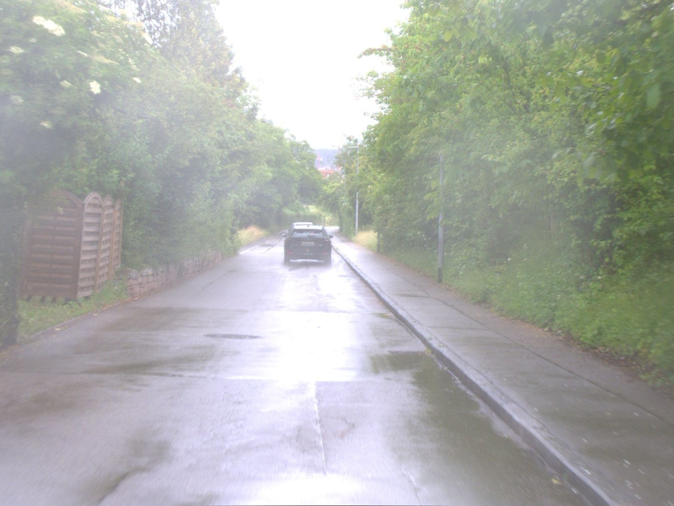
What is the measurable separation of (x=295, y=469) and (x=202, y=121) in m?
21.9

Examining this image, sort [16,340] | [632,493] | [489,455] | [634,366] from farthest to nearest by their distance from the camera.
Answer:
1. [16,340]
2. [634,366]
3. [489,455]
4. [632,493]

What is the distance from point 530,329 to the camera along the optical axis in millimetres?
19565

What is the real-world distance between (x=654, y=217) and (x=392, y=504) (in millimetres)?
9887

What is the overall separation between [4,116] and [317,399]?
504 cm

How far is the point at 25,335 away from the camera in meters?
17.2

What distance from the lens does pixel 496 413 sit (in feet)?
39.5

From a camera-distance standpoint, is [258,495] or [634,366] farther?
[634,366]

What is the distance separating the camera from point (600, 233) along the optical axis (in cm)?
1938

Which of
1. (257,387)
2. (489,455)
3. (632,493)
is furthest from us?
(257,387)

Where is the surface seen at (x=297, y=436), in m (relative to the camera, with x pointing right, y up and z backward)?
(-0.29, -1.35, -10.67)

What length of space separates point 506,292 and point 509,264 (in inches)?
93.8

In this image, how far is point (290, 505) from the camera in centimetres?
795

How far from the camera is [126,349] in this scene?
55.2 ft

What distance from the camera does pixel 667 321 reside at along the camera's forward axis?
48.9ft

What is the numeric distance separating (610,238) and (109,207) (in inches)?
393

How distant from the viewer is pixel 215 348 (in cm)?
1700

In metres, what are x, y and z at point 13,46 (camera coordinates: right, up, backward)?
(-3.45, 2.18, -15.31)

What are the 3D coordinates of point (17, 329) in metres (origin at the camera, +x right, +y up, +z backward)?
(-3.68, -0.88, -16.62)

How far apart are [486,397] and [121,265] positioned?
15707mm

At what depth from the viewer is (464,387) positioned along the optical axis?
14214 millimetres

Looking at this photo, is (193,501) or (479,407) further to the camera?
(479,407)

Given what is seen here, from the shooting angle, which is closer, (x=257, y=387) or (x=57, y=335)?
(x=257, y=387)
